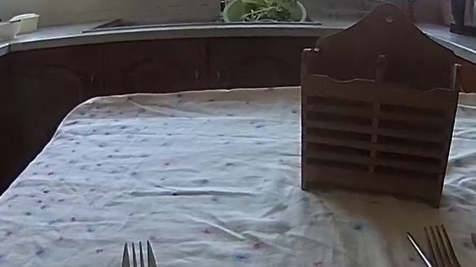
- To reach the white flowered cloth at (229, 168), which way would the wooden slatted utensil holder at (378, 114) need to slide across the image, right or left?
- Left.
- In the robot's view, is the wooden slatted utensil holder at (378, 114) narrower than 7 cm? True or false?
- False.
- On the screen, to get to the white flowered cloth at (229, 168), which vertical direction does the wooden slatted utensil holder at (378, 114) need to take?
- Down.
